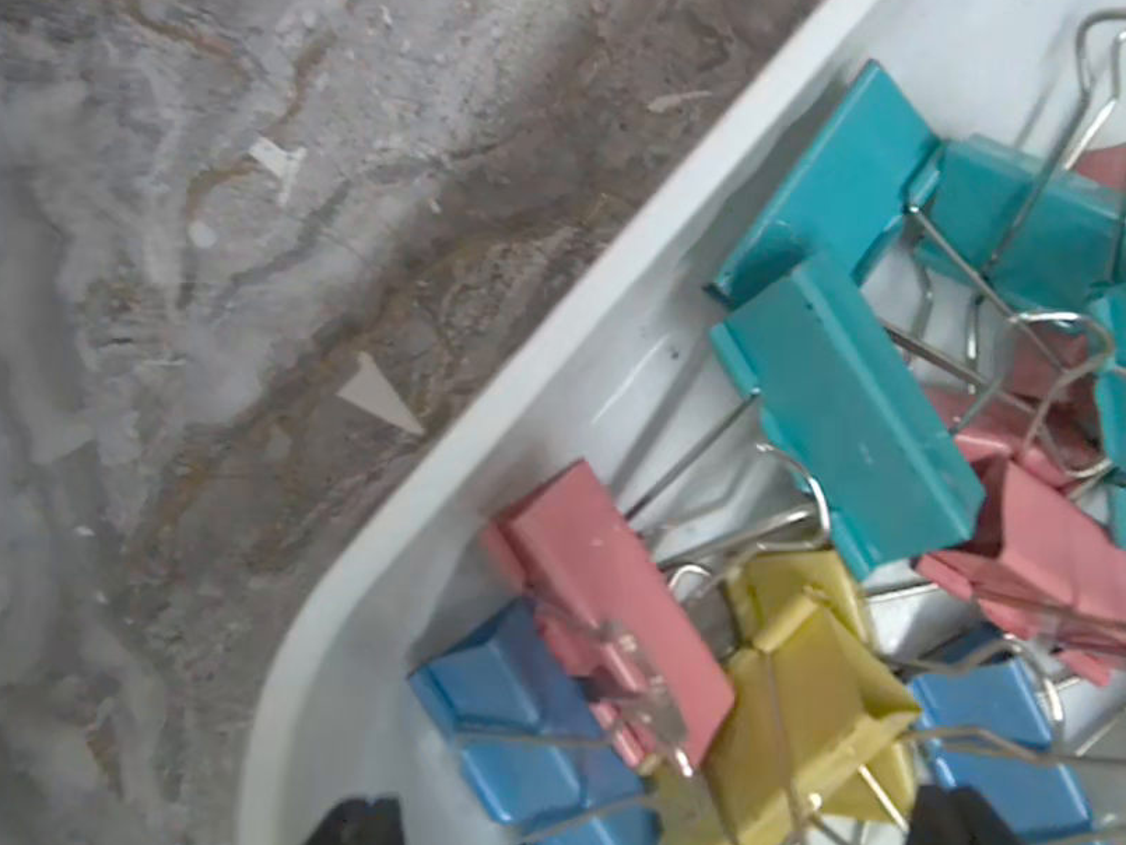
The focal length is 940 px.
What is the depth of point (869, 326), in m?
0.162
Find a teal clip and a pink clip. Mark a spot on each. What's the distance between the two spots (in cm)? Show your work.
Teal clip: pixel (804, 350), depth ≈ 16.3 cm
Pink clip: pixel (561, 542), depth ≈ 16.6 cm
Offset across the image ≈ 5.3 cm
Depth offset = 16.6 - 16.3 = 0.3 cm
Straight-line distance = √(offset across the image² + depth offset²) = √(5.3² + 0.3²) = 5.3 cm
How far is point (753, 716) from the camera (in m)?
0.175
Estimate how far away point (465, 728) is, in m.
0.174
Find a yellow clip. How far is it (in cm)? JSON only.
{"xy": [813, 687], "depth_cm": 17.4}
